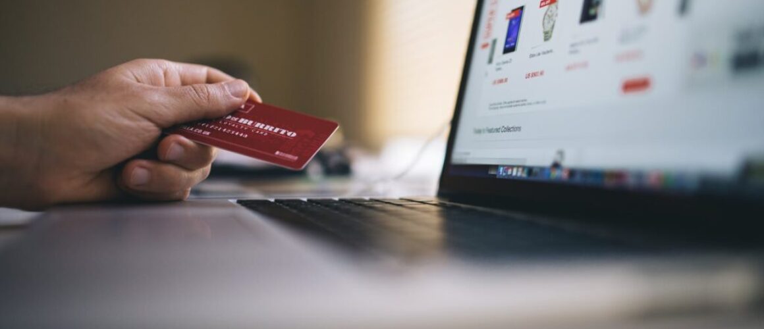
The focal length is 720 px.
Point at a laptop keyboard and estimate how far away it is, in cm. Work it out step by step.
Position in the image: (430, 229)
Edges: (238, 201), (629, 247)
Apparent size = √((629 - 238)² + (247 - 201)²) = 394 px
Physical size ≈ 14.2 cm
Distance = focal length × physical size / apparent size = 720 × 14.2 / 394 = 25.9 cm
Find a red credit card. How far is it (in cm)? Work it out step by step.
Position in the image: (263, 134)
Edges: (167, 131), (330, 136)
Apparent size = √((330 - 167)² + (136 - 131)²) = 163 px
Physical size ≈ 8.4 cm
Distance = focal length × physical size / apparent size = 720 × 8.4 / 163 = 37.1 cm
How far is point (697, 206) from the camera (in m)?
0.252
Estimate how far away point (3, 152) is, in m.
0.343
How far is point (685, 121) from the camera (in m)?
0.260
